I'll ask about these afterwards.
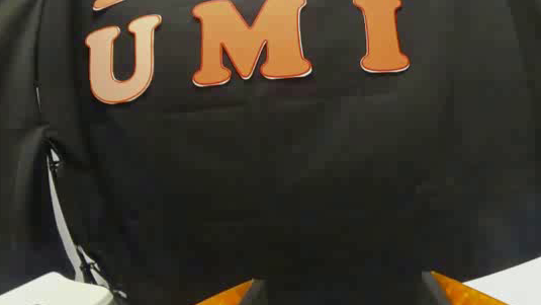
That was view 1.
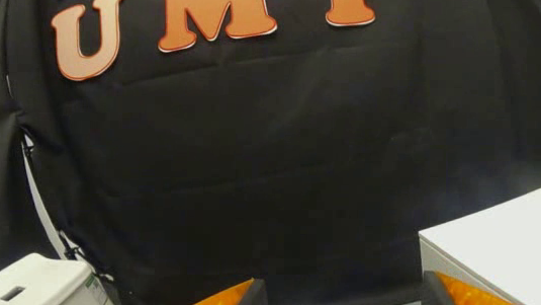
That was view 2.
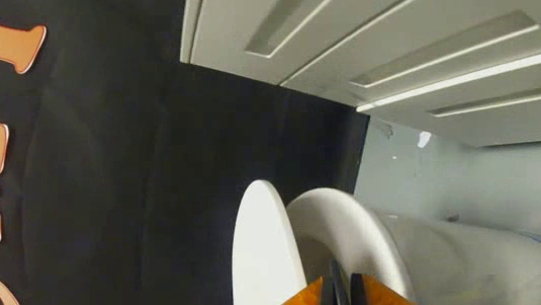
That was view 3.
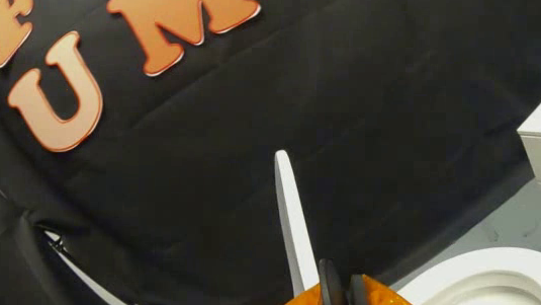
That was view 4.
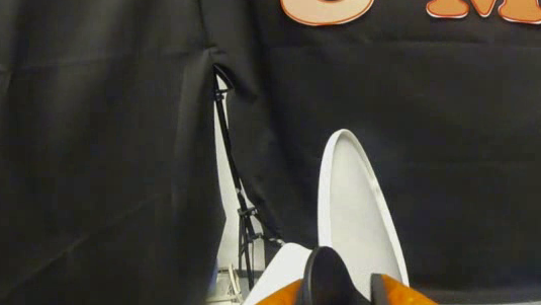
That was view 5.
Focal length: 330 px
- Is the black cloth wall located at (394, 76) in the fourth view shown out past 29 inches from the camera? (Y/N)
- Y
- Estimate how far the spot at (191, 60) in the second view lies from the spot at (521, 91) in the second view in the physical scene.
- 46.0 inches
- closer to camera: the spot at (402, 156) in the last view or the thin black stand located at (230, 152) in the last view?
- the spot at (402, 156) in the last view
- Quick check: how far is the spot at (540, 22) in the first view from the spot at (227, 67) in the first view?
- 45.5 inches
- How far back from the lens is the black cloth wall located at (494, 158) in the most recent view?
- 34.5 inches
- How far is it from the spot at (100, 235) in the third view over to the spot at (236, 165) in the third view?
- 20.3 inches
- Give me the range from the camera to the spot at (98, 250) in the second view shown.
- 50.9 inches
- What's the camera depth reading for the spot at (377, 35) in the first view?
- 40.0 inches
